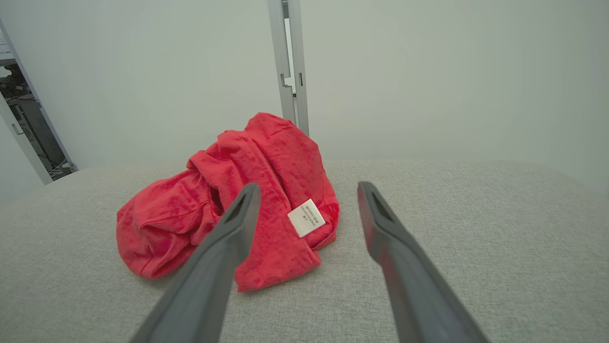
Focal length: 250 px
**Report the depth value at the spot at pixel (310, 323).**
205 millimetres

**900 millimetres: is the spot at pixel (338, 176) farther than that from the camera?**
no

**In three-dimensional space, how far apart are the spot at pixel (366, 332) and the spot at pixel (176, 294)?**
186 millimetres

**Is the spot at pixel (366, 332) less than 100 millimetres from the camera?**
no

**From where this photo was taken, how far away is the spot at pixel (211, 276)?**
66 millimetres

